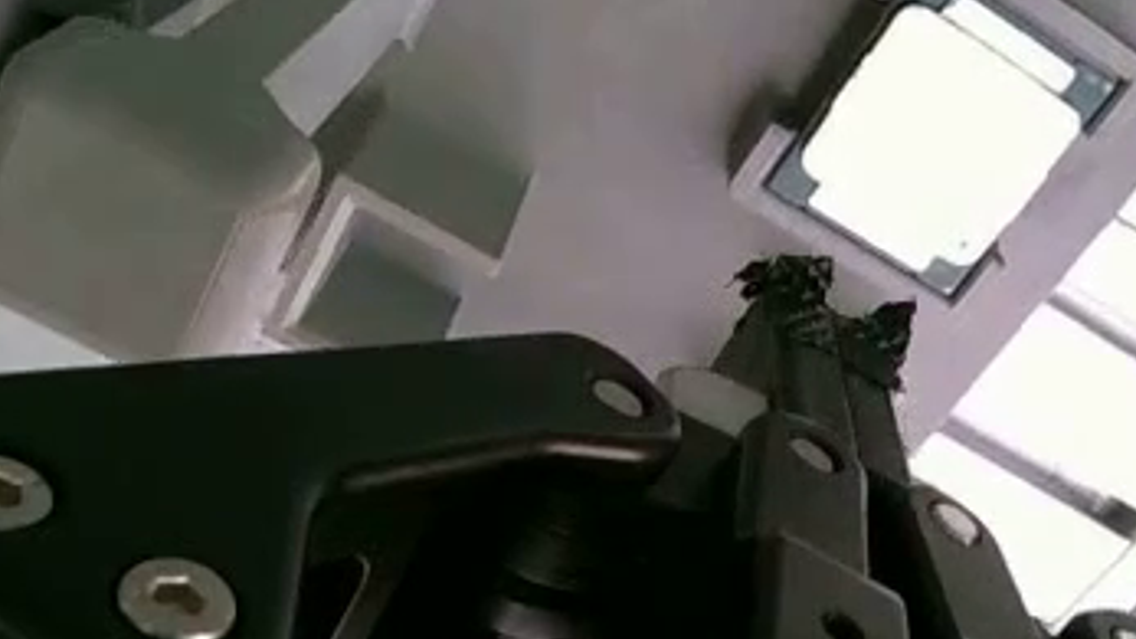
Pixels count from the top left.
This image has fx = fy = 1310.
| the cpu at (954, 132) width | 44 mm |
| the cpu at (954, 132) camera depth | 249 mm |
